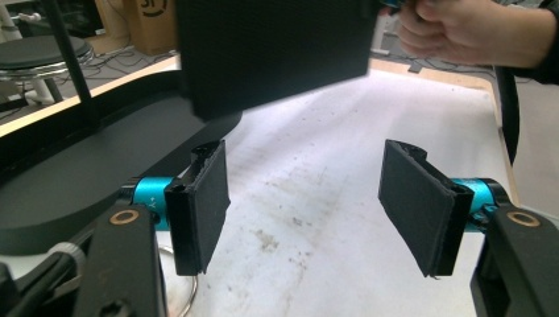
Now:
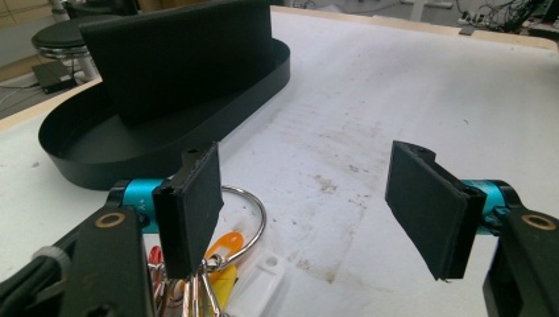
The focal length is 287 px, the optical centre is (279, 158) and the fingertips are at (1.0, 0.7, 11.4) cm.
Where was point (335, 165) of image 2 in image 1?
[278, 218]
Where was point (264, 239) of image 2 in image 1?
[195, 311]
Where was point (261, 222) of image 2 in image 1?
[194, 289]
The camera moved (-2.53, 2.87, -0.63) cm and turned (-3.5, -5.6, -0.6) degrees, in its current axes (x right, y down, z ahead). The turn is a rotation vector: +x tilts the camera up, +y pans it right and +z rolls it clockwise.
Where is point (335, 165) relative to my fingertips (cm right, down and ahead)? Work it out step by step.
Match in image 1: (278, 218)
Lens distortion: small
With the camera's turn undone = (278, 218) rotated by (3.5, 5.6, 0.6) degrees = (305, 200)
Parallax in y = 200 - 165 = 35 px
Pixels from centre = 200 - 158 = 42 px
Depth = (focal length * move down - pixels from centre * move ahead) / parallax = (287 * 2.87 - 42 * (-0.63)) / 35 = (823.69 - (-26.46)) / 35 = 850.15 / 35 = 24.3 cm
Right of the camera = (x - centre x) * depth / focal length = (335 - 279) * 24.3 / 287 = 4.7 cm
Down from the camera = (y - centre y) * depth / focal length = (165 - 158) * 24.3 / 287 = 0.6 cm
Offset = (right, down, depth) - fingertips = (4.7, 0.6, 24.3) - (1.0, 0.7, 11.4) = (3.7, -0.1, 12.9) cm
Is that point where the fingertips would close? no
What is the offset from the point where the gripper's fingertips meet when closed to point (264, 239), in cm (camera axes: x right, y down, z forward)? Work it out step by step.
Match in image 1: (195, 311)
Lens distortion: small
With the camera's turn undone = (195, 311) rotated by (3.5, 5.6, 0.6) degrees = (225, 285)
Parallax in y = 285 - 239 = 46 px
Pixels from centre = 285 - 158 = 127 px
Depth = (focal length * move down - pixels from centre * move ahead) / parallax = (287 * 2.87 - 127 * (-0.63)) / 46 = (823.69 - (-80.01)) / 46 = 903.7 / 46 = 19.6 cm
Right of the camera = (x - centre x) * depth / focal length = (264 - 279) * 19.6 / 287 = -1.0 cm
Down from the camera = (y - centre y) * depth / focal length = (239 - 158) * 19.6 / 287 = 5.5 cm
Offset = (right, down, depth) - fingertips = (-1.0, 5.5, 19.6) - (1.0, 0.7, 11.4) = (-2.0, 4.8, 8.2) cm
Is that point where the fingertips would close? no
